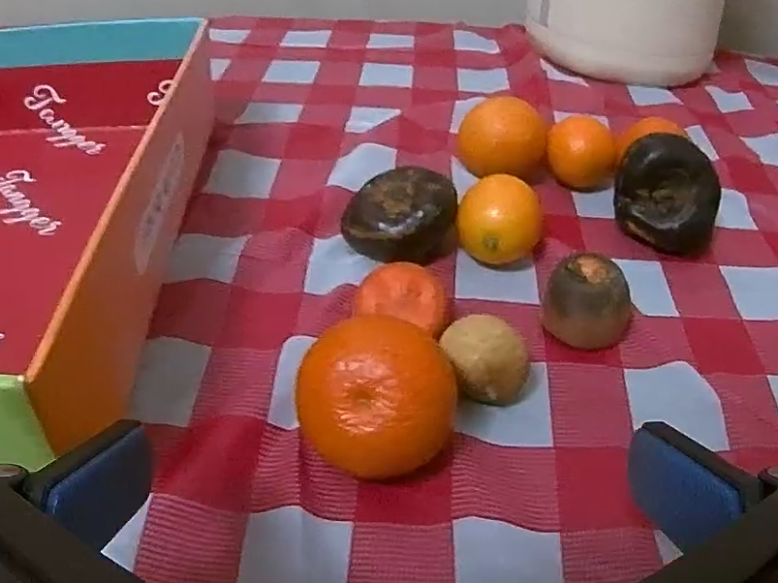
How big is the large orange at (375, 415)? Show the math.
Actual size ≈ 4.1 cm
Endpoints: (375, 315), (375, 478)
Size in the image = 478 − 315 = 163 px
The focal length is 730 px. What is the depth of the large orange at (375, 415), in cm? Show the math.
Distance = focal length × actual size / size in the image = 730 × 4.1 / 163 = 18.4 cm
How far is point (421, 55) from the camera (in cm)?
43.7
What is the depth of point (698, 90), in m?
0.41
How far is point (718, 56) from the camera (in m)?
0.47
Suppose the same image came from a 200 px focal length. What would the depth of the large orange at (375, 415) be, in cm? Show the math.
Distance = focal length × actual size / size in the image = 200 × 4.1 / 163 = 5.0 cm
